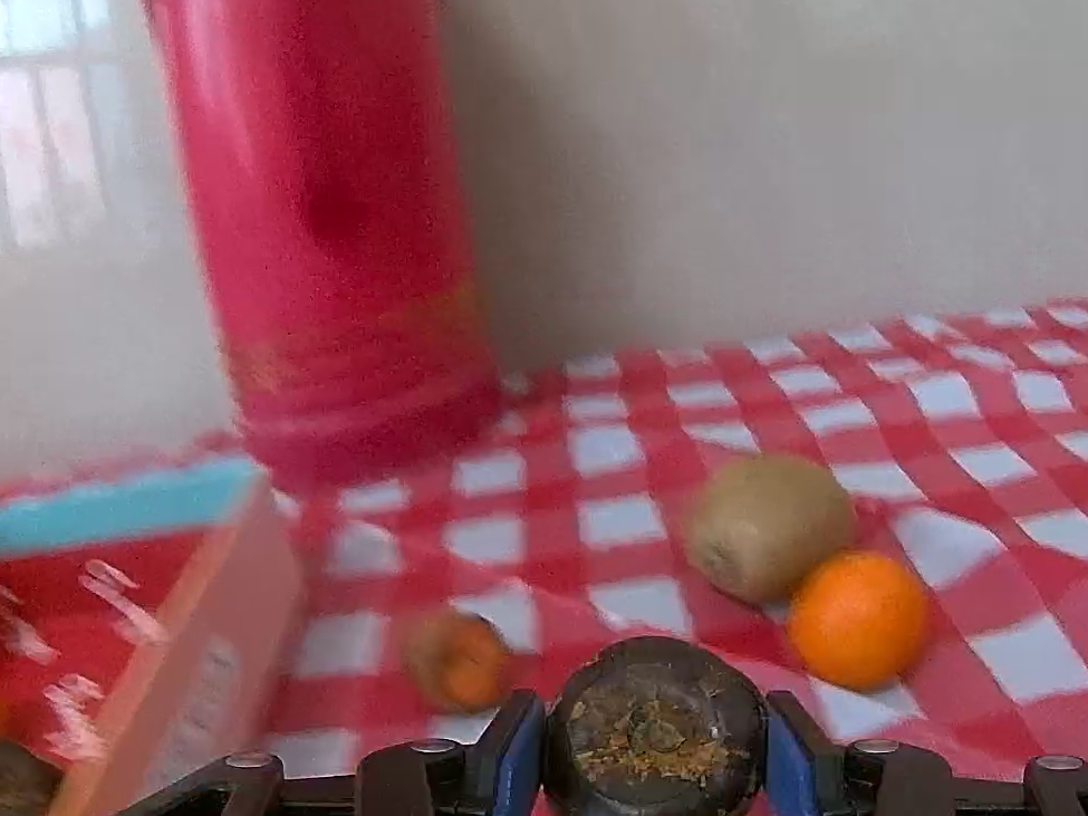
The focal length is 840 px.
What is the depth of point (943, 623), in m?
0.253
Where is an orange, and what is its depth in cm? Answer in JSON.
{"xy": [859, 620], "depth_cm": 21.7}
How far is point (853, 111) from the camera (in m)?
0.481
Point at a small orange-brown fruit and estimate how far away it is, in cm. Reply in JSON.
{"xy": [459, 659], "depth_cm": 23.0}
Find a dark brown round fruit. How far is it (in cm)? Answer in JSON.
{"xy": [654, 748], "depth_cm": 12.8}
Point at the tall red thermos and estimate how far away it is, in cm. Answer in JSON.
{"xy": [319, 163], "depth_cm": 31.0}
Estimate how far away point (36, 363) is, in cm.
47.9
